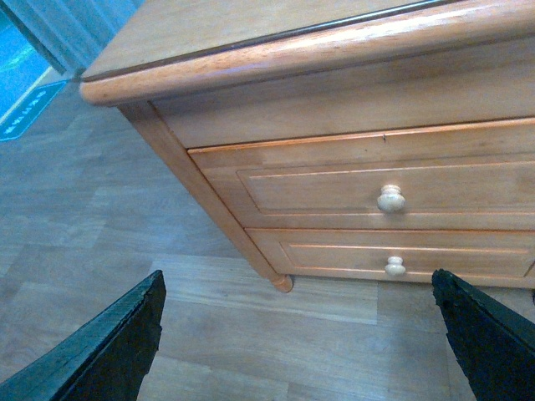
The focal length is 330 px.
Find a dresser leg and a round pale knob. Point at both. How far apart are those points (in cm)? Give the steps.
Dresser leg: at (282, 283), depth ≈ 61.7 cm
Round pale knob: at (390, 202), depth ≈ 29.9 cm
Difference across the image ≈ 17.0 cm
Depth difference = 61.7 − 29.9 = 31.8 cm
Distance = √(difference across the image² + depth difference²) = √(17.0² + 31.8²) = 36.1 cm
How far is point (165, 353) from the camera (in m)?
0.659
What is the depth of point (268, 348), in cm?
59.8
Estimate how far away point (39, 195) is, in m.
1.169
